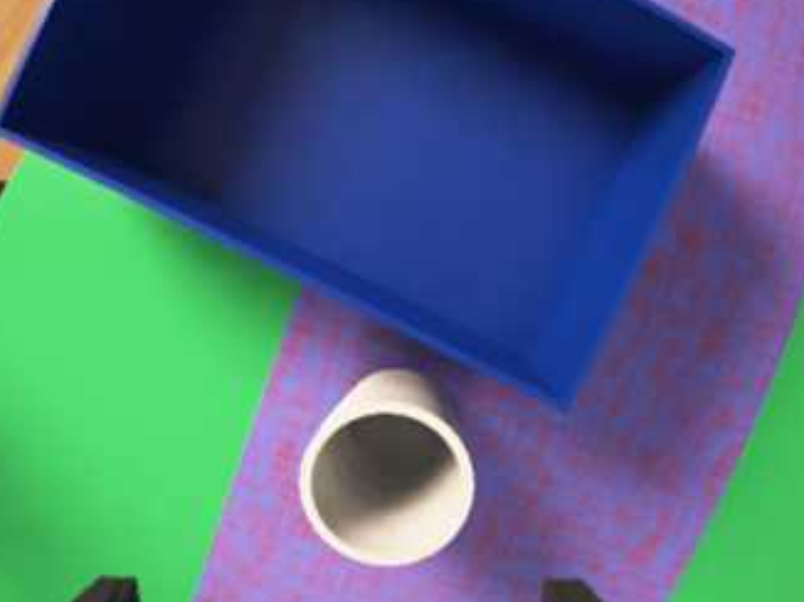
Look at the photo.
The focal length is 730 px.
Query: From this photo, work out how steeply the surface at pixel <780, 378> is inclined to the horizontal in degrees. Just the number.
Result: 6
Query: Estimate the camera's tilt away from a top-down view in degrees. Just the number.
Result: 5
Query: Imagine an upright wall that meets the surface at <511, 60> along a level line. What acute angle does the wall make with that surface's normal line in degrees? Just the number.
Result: 0
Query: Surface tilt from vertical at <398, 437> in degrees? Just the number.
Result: 90
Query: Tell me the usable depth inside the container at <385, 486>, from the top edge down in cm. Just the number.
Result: 9.5
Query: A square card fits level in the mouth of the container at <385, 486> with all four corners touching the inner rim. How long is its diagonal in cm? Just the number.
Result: 5.7
